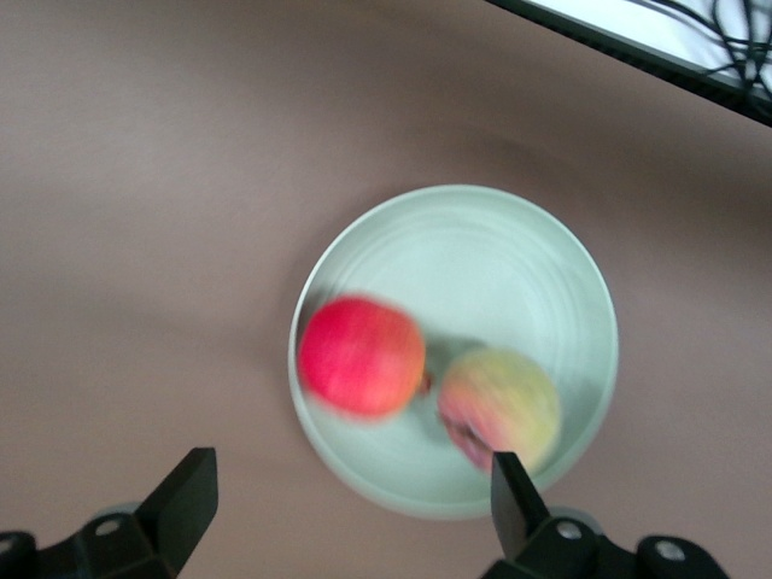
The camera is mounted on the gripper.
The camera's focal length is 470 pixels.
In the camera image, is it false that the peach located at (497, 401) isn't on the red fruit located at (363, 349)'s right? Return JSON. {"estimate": "yes"}
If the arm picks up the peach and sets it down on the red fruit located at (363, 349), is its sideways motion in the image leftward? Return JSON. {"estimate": "yes"}
